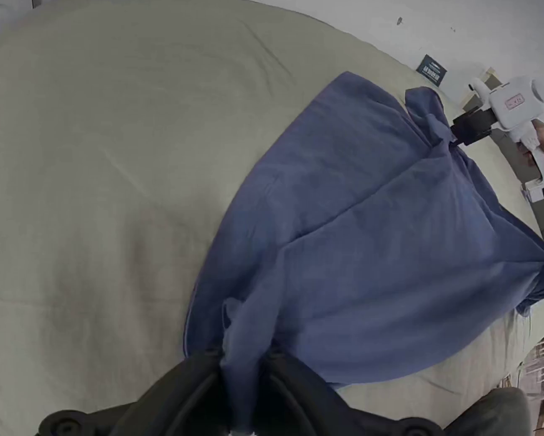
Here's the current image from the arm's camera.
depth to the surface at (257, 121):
20.1 cm
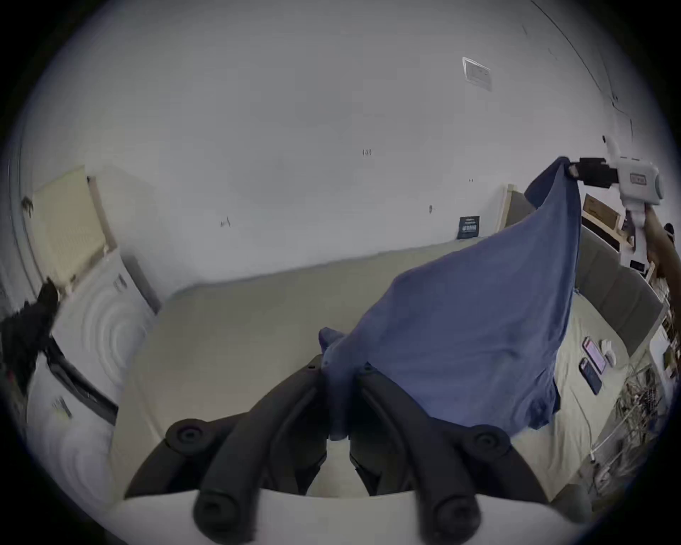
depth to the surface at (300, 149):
67.5 cm
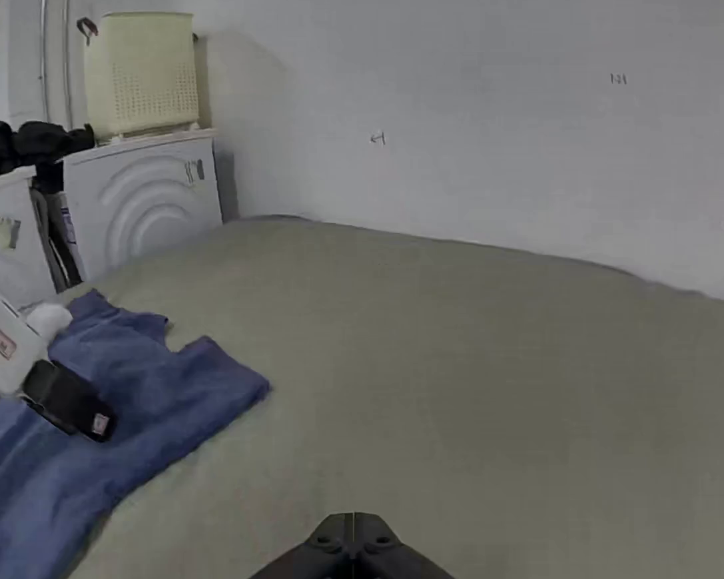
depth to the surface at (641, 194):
74.1 cm
